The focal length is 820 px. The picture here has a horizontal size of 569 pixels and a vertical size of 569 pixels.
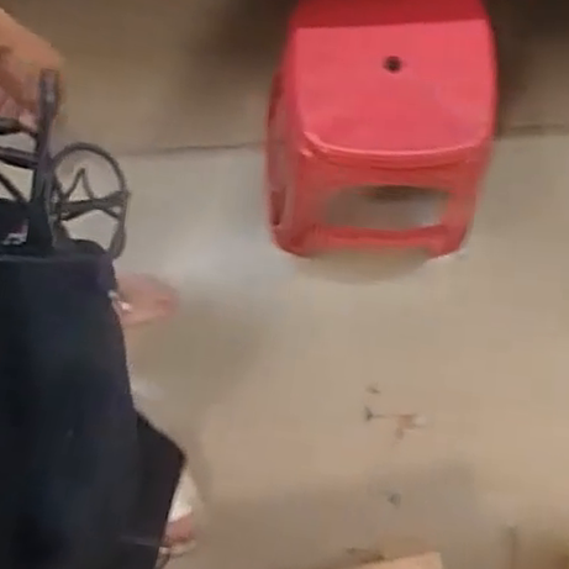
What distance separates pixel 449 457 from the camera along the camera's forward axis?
4.550 ft

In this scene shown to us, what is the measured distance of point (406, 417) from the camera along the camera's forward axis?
1410 mm

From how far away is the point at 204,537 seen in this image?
4.503 ft

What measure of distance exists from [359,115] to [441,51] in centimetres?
14.3

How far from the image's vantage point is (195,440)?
142.6 cm

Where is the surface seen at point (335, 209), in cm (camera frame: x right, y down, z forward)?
(9.2, -13.7, 145.3)

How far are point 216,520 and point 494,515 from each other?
1.432 ft

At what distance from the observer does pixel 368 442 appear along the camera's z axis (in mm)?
1406

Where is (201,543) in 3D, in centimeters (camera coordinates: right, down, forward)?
(-12.5, 39.5, 136.9)

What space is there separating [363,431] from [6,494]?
0.988 m

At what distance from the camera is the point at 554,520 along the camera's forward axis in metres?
1.308

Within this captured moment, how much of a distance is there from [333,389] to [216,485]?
24.2 cm

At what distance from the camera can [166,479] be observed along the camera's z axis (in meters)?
1.266

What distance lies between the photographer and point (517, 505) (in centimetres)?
133.7

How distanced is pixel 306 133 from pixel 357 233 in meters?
0.324

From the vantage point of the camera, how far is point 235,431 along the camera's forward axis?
56.11 inches

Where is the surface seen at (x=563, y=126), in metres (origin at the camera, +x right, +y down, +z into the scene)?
(0.520, -0.294, 1.482)

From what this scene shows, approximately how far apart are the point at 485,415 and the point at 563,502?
0.175 meters
